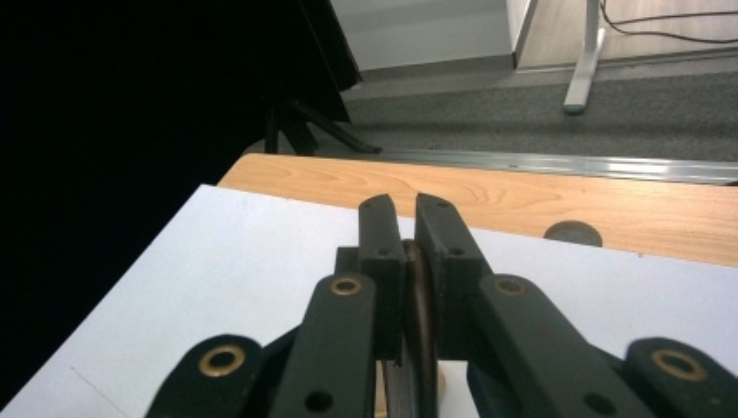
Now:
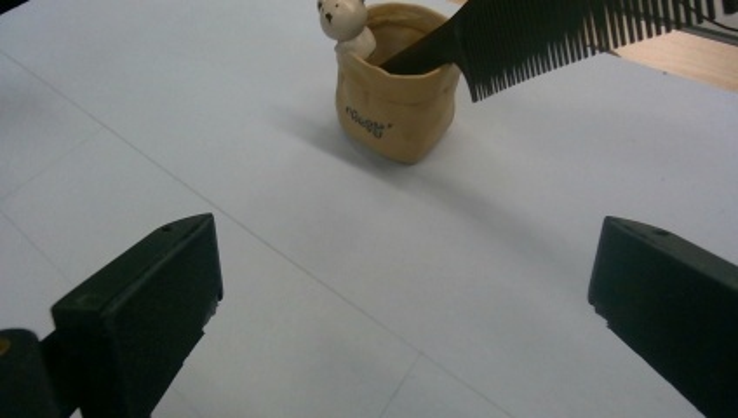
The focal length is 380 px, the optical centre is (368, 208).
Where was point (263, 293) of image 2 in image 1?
out of view
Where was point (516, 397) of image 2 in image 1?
out of view
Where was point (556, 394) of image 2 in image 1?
out of view
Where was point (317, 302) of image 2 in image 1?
out of view
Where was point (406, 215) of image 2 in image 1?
out of view
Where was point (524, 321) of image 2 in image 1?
out of view
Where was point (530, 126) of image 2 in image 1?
hidden
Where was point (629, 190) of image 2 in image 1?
out of view
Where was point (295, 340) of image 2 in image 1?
out of view
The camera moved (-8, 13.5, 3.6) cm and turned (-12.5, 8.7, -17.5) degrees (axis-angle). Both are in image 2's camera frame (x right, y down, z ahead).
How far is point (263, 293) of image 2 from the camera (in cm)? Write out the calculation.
In image 1: out of view, so can't triangulate
Depth ≈ 22.6 cm
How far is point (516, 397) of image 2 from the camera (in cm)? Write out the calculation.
In image 1: out of view, so can't triangulate
Depth ≈ 19.0 cm
